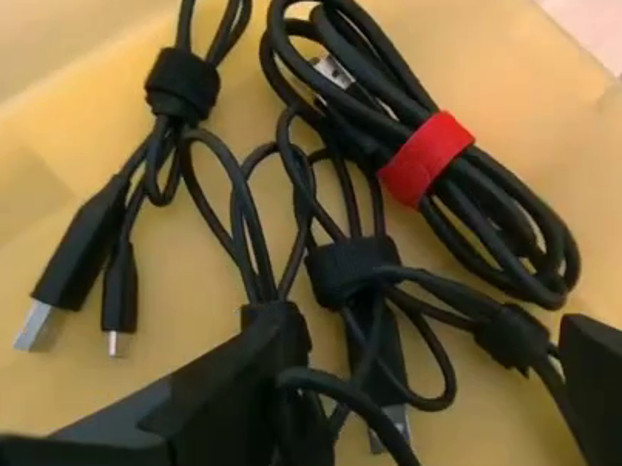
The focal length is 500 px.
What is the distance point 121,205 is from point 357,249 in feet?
0.226

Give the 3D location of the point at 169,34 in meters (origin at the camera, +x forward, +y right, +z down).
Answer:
(0.185, -0.048, -0.069)

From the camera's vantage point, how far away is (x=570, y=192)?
0.180m

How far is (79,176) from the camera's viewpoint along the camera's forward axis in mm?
166

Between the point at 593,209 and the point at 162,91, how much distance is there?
156mm

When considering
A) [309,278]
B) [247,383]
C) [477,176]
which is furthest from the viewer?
[309,278]

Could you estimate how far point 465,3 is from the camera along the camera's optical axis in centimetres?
20.5

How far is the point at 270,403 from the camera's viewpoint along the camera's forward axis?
9.3cm

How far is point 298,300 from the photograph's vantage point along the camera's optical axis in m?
0.151

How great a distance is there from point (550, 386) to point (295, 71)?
0.117 metres

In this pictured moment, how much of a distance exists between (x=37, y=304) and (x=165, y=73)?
7.4 cm

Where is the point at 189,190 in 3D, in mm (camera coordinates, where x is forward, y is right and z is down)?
(161, -37, -13)

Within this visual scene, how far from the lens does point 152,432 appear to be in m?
0.061

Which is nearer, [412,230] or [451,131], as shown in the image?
[451,131]

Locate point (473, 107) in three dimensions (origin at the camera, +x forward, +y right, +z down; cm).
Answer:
(18.9, 6.3, -4.9)

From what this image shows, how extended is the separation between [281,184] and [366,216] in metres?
0.029

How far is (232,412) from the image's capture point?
0.076 metres

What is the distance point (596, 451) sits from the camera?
0.278 feet

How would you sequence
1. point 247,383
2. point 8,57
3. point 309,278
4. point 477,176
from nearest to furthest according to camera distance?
point 247,383 < point 477,176 < point 309,278 < point 8,57

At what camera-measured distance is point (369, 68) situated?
139mm

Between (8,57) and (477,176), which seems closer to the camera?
(477,176)

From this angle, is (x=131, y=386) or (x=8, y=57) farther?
(x=8, y=57)

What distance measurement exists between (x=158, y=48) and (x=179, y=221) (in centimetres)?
6.4
